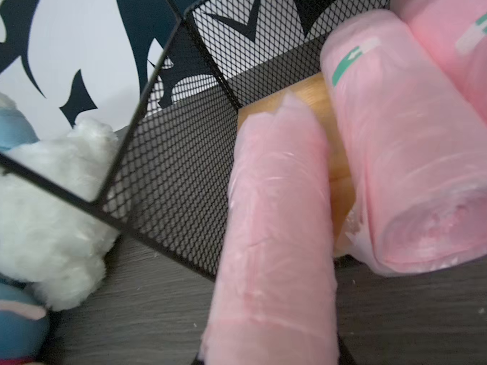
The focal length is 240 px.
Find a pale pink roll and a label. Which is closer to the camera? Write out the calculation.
Pale pink roll: at (447, 197), depth ≈ 7.2 cm
Label: at (370, 43), depth ≈ 12.1 cm
Compare the depths: 7.2 < 12.1
Closer to the camera: pale pink roll
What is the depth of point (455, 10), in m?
0.110
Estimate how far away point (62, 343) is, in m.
0.195
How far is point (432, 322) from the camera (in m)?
0.105
